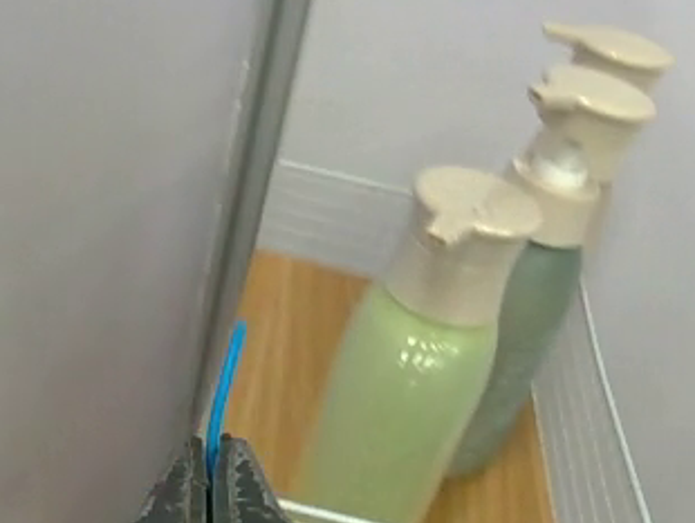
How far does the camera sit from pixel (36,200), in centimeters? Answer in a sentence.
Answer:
Looking through the camera, pixel (36,200) is about 47.0 cm away.
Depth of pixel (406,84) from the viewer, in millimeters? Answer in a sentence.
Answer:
Measured from the camera, pixel (406,84) is 669 mm away.
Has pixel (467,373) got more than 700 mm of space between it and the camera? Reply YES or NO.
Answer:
NO
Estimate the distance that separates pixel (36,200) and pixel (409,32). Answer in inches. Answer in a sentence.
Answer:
Taking depth into account, pixel (36,200) and pixel (409,32) are 12.1 in apart.
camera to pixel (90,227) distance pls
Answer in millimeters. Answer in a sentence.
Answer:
The camera sees pixel (90,227) at a depth of 538 mm.
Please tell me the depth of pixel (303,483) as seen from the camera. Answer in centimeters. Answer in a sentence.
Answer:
The distance from the camera to pixel (303,483) is 38.4 cm.
